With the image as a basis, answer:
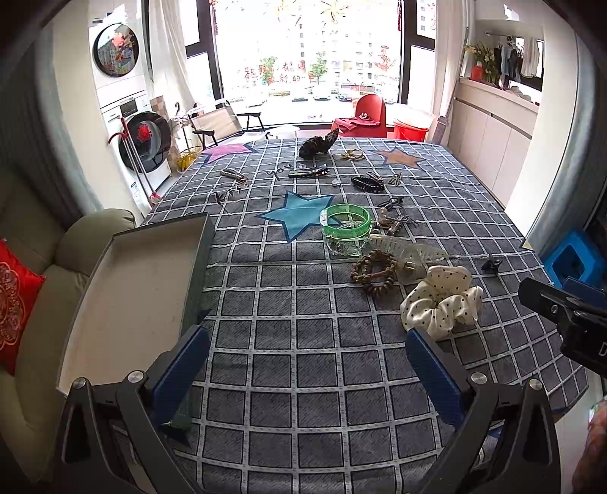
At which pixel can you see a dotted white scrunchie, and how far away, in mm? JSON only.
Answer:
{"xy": [442, 300], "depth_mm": 223}

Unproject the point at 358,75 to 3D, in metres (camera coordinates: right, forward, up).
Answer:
(0.479, 1.620, 1.686)

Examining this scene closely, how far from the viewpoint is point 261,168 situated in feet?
1.629

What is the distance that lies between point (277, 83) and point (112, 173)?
64.20 inches

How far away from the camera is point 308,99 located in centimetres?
182.3

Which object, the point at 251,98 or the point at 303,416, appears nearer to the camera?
the point at 303,416

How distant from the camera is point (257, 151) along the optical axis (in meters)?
0.581

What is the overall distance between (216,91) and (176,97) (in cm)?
39.0

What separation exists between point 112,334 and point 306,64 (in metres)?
2.302

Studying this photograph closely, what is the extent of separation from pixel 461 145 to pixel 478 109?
412mm

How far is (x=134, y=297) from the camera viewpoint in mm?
260

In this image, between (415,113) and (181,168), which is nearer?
(415,113)

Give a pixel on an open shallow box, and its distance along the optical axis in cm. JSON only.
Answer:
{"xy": [133, 296], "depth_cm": 26.1}

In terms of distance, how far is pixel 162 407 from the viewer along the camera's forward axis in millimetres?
59

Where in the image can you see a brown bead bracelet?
(374, 271)

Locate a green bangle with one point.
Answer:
(347, 222)

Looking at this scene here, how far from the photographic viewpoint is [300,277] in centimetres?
27.9

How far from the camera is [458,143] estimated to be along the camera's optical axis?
1.596 meters

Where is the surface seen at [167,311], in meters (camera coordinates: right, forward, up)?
(-0.170, 0.247, -0.062)

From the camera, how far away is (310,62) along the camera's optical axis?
5.064 feet

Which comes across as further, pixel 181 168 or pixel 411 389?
pixel 181 168

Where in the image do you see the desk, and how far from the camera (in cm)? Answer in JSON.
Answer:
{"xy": [304, 380], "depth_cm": 19.7}
